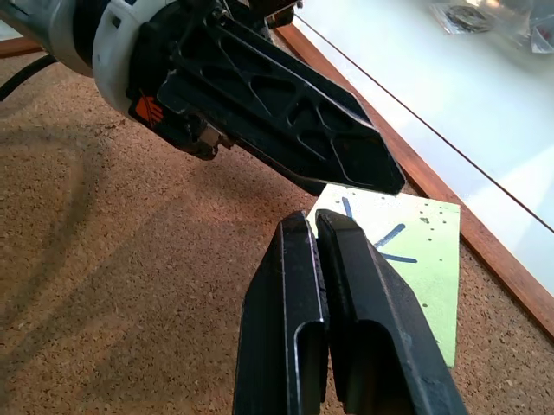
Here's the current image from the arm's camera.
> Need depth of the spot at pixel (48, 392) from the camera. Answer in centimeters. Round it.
14 centimeters
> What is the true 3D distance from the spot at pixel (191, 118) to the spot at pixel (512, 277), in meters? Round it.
0.18 meters
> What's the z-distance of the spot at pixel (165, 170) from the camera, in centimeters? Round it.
20 centimeters
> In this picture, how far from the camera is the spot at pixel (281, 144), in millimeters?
109 millimeters
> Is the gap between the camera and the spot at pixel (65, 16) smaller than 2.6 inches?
No
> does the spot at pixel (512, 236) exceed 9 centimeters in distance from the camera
Yes
